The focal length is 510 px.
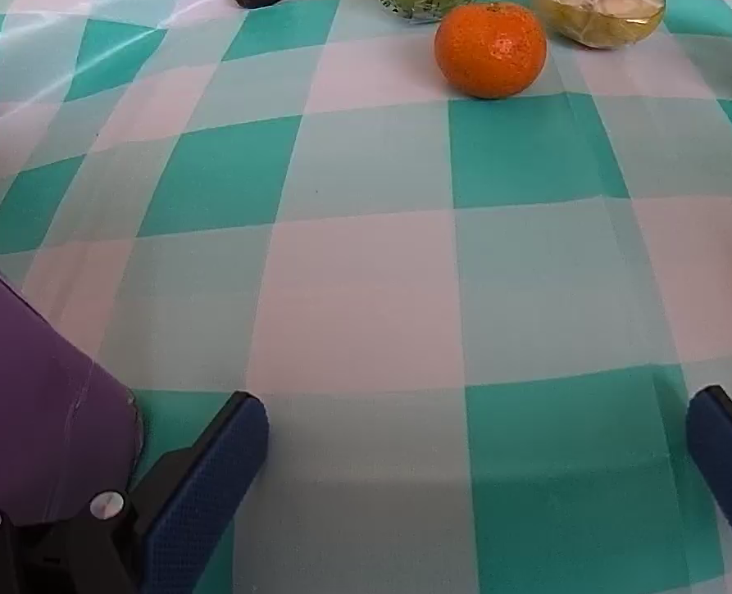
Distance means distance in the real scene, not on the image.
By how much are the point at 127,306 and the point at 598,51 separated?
217 millimetres

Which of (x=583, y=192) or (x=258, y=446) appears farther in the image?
(x=583, y=192)

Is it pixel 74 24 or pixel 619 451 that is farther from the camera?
pixel 74 24

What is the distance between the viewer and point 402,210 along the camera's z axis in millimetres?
156

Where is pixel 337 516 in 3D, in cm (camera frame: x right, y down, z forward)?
(-0.9, 5.1, 11.1)

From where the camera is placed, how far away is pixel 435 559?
10.1 centimetres

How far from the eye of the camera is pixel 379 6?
23.9 cm

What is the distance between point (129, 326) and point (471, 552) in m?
0.121

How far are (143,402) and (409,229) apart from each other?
9.6cm

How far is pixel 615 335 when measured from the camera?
0.120 meters

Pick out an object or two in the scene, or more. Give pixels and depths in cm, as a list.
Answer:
- bench [547, 242]: 13.9 cm

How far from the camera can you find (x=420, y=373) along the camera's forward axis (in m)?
0.126

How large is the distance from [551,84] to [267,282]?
0.435 ft

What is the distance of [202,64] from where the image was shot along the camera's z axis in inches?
9.39

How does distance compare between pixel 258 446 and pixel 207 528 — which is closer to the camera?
pixel 207 528

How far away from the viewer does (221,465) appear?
9.8 cm

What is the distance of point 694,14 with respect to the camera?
0.200 m

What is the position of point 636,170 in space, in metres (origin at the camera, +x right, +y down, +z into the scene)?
(0.090, -0.042, 0.148)
